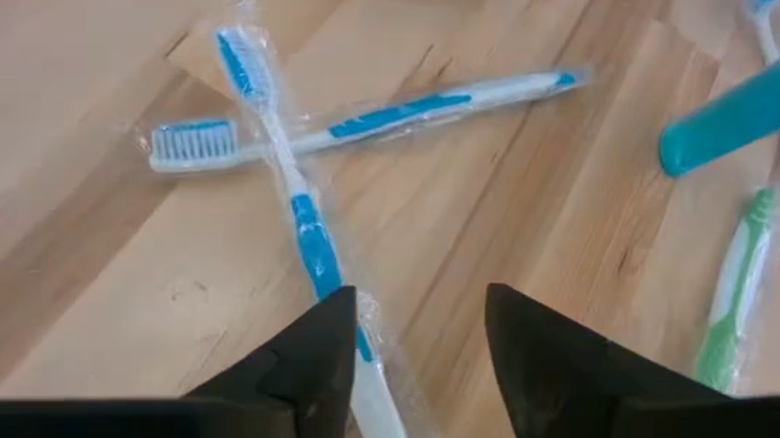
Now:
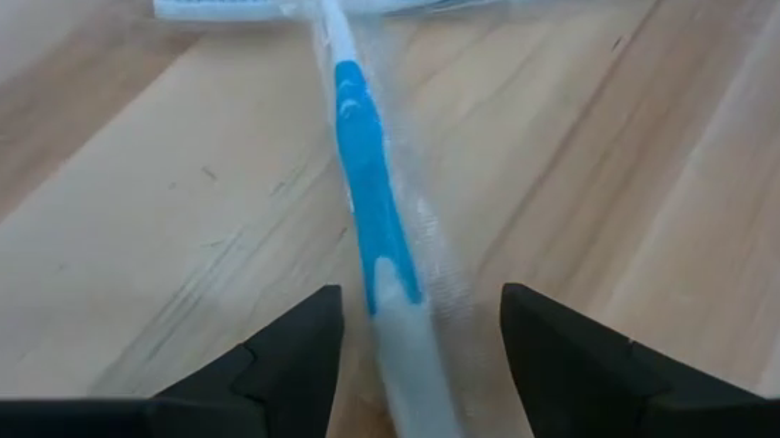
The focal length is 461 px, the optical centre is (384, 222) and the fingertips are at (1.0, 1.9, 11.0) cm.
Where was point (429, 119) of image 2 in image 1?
[359, 229]
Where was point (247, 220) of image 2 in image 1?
[232, 318]
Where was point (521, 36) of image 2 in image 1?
[423, 158]
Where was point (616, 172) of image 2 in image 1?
[497, 255]
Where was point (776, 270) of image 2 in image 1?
[607, 317]
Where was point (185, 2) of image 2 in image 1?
[174, 159]
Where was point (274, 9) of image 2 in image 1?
[240, 157]
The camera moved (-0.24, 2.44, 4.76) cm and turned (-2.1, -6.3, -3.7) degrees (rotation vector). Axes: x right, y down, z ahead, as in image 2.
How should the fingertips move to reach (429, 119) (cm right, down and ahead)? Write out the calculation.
Same point in image 1: (359, 229)
Lens distortion: small
With the camera's turn undone = (359, 229) rotated by (2.1, 6.3, 3.7) degrees = (410, 212)
Disparity in y = 212 - 119 = 93 px
Pixels from centre = 212 - 222 = -10 px
Depth = (focal length * move down - pixels from centre * move ahead) / disparity = (461 * 2.44 - (-10) * 4.76) / 93 = (1124.84 - (-47.6)) / 93 = 1172.44 / 93 = 12.6 cm
Right of the camera = (x - centre x) * depth / focal length = (429 - 384) * 12.6 / 461 = 1.2 cm
Down from the camera = (y - centre y) * depth / focal length = (119 - 222) * 12.6 / 461 = -2.8 cm
From the fingertips = (right, down, depth) - fingertips = (1.2, -2.8, 12.6) - (1.0, 1.9, 11.0) = (0.2, -4.7, 1.6) cm
Would closing now pinch that exact spot? no
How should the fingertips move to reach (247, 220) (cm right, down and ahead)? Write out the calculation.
Same point in image 1: (232, 318)
Lens distortion: small
With the camera's turn undone = (232, 318) rotated by (2.1, 6.3, 3.7) degrees = (282, 290)
Disparity in y = 290 - 220 = 70 px
Pixels from centre = 290 - 222 = 68 px
Depth = (focal length * move down - pixels from centre * move ahead) / disparity = (461 * 2.44 - 68 * 4.76) / 70 = (1124.84 - 323.68) / 70 = 801.16 / 70 = 11.4 cm
Right of the camera = (x - centre x) * depth / focal length = (247 - 384) * 11.4 / 461 = -3.4 cm
Down from the camera = (y - centre y) * depth / focal length = (220 - 222) * 11.4 / 461 = 0.0 cm
From the fingertips = (right, down, depth) - fingertips = (-3.4, 0.0, 11.4) - (1.0, 1.9, 11.0) = (-4.4, -1.9, 0.4) cm
Would closing now pinch that exact spot? maybe
